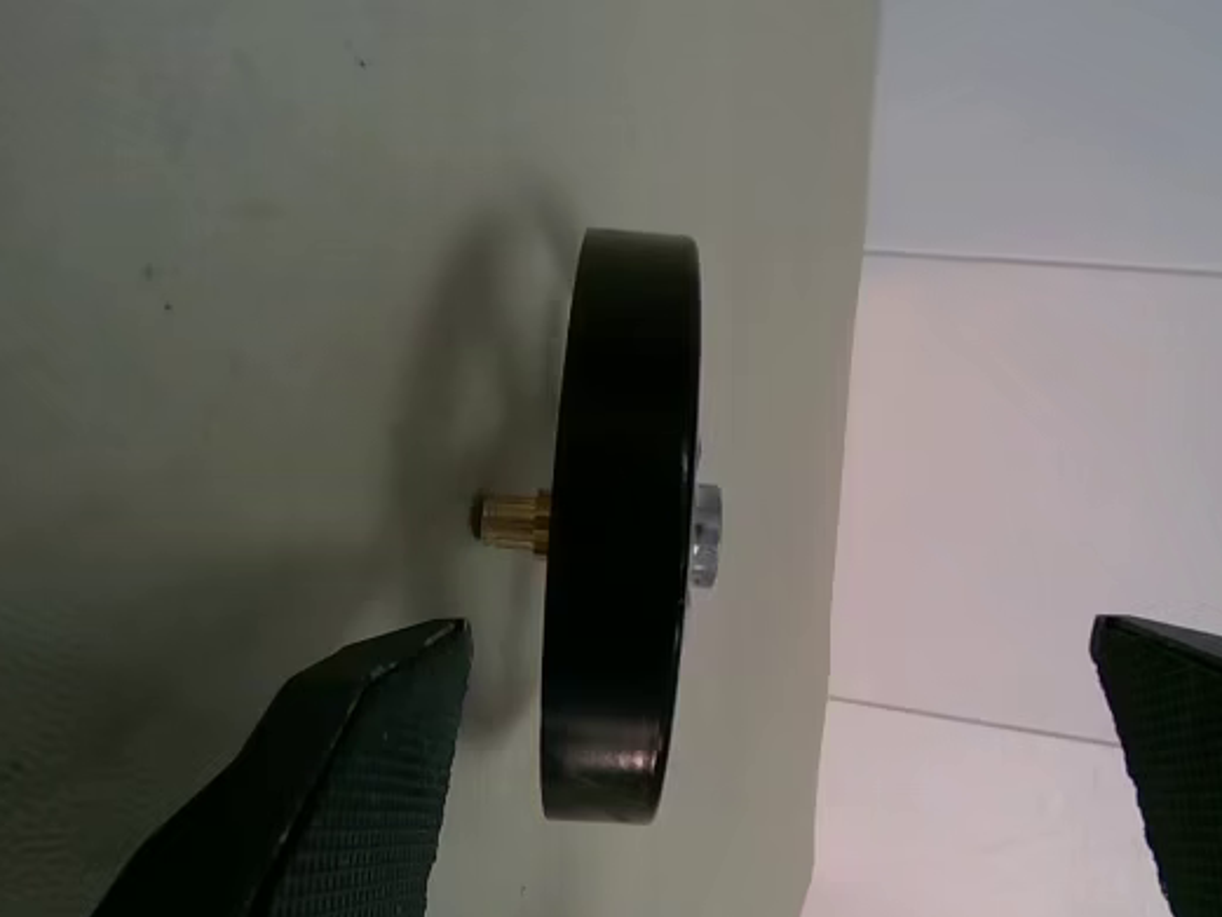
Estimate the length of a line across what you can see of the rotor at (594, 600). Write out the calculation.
Physical size ≈ 8.0 cm
Edge pixels: (582, 820), (615, 232)
Size in the image = sqrt((615 - 582)^2 + (820 - 232)^2) = 589 px
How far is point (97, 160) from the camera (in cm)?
7.4
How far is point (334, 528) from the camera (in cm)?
11.0
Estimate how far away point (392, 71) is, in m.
0.112
